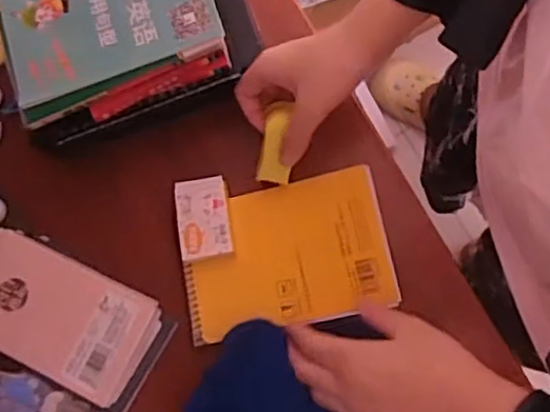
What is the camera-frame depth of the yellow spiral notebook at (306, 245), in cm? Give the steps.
Edges: (184, 275), (386, 234)
Real size parallel to the image plane ~ 15.4 cm
Apparent size = sqrt((386 - 184)**2 + (275 - 234)**2) = 206 px
Focal length ~ 670 px
Distance from the camera = focal length * real size / apparent size = 670 * 15.4 / 206 = 50.1 cm
